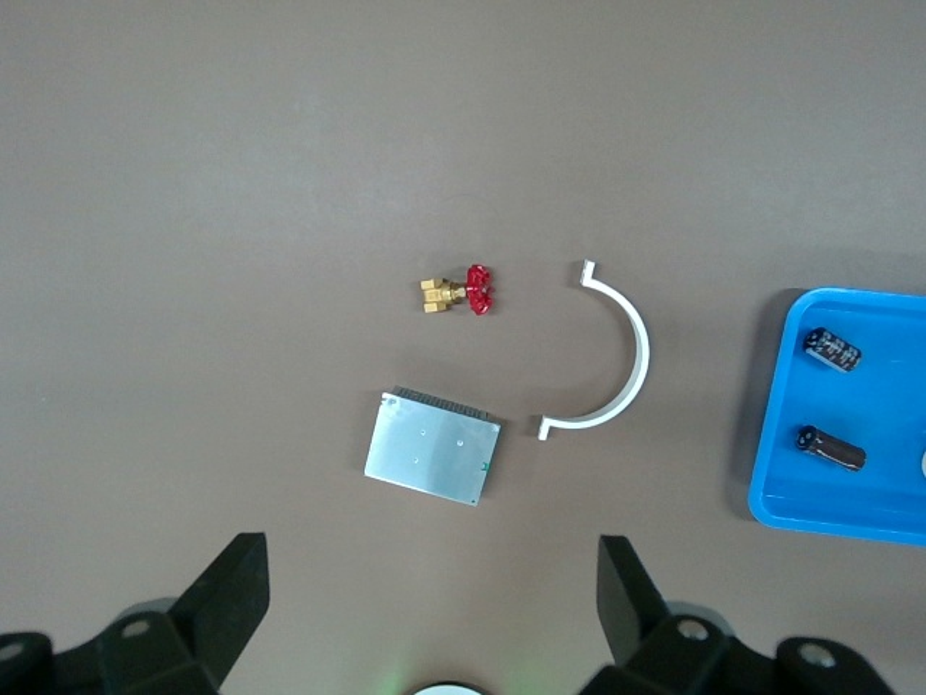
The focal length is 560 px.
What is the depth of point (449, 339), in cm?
62.1
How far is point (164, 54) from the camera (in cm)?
58.3
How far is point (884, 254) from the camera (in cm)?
57.5
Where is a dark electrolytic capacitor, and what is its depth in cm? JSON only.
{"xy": [815, 440], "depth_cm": 59.0}
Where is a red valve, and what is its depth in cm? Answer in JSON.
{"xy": [481, 288], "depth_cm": 56.7}
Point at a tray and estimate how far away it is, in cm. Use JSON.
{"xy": [870, 406], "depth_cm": 60.3}
